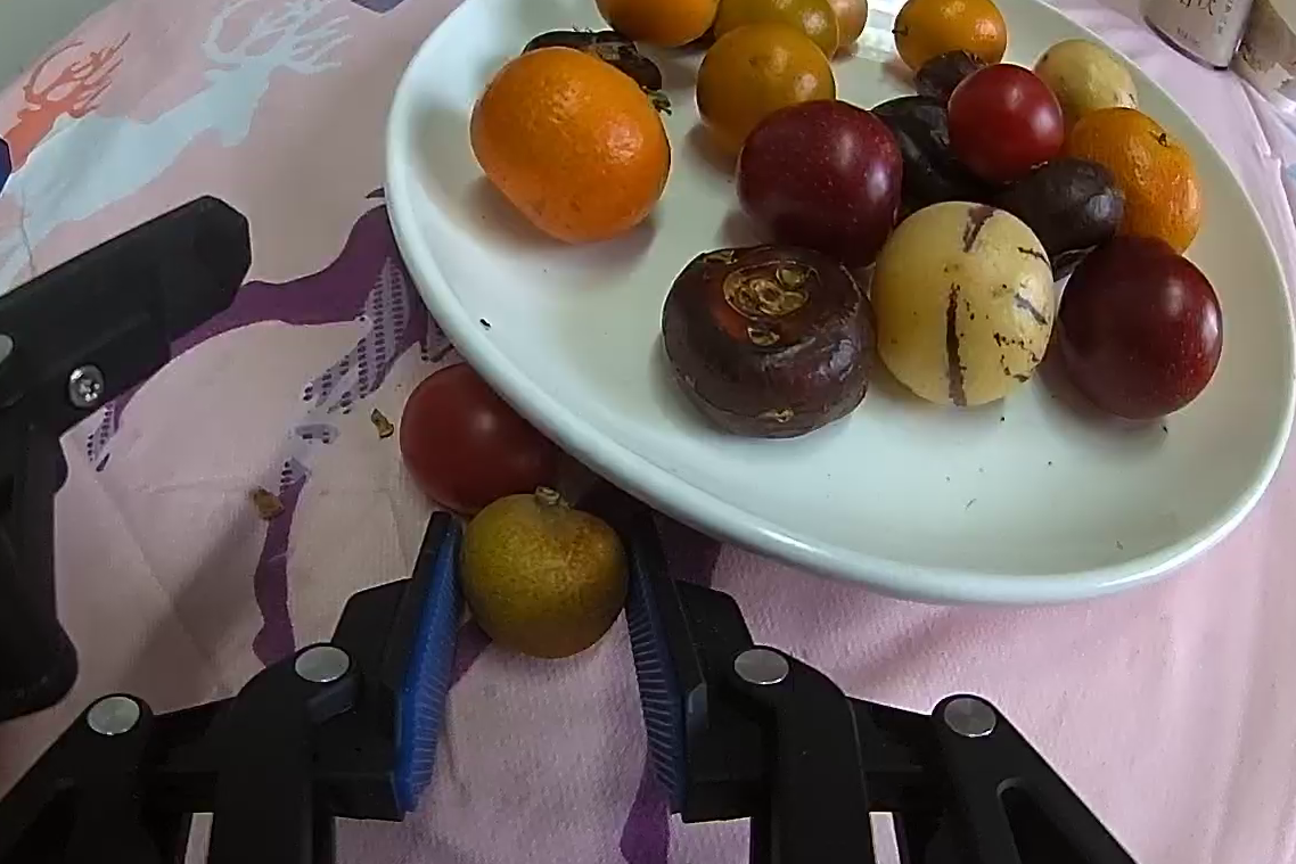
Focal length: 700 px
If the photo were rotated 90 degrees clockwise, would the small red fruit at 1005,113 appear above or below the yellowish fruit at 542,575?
below
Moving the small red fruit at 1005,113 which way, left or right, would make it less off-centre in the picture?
left
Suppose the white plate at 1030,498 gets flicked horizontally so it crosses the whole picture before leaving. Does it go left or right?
left
